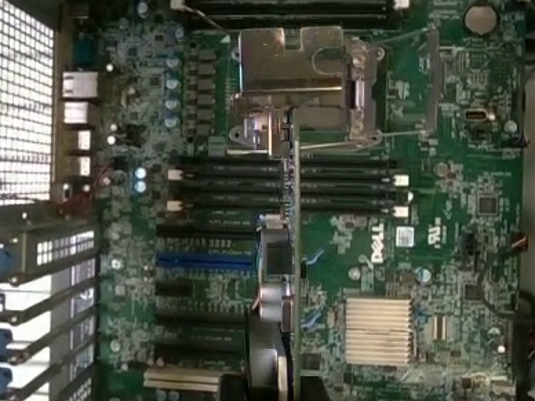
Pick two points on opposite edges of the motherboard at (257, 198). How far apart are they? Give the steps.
Real size: about 28.7 cm
Edges: (94, 198), (520, 198)
Size in the image = 520 - 94 = 426 px
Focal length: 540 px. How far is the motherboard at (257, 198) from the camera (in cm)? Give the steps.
Distance = focal length * real size / size in the image = 540 * 28.7 / 426 = 36.4 cm
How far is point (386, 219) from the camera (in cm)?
36.2
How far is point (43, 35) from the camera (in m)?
0.331
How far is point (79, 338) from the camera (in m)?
0.353
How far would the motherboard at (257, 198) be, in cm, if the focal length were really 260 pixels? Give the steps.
Distance = focal length * real size / size in the image = 260 * 28.7 / 426 = 17.5 cm
